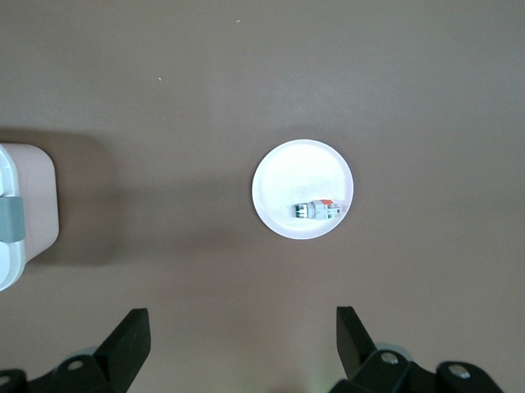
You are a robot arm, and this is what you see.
How far to the side of the end effector does the small white plate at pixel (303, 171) lie?
Right: 3.5 inches
displacement to the lid at pixel (11, 208), fingertip origin, gripper axes
Left: 13.2 inches; up: 0.5 inches; forward: 10.9 inches
In the gripper's camera frame: up or down to point at the small white plate?
Up
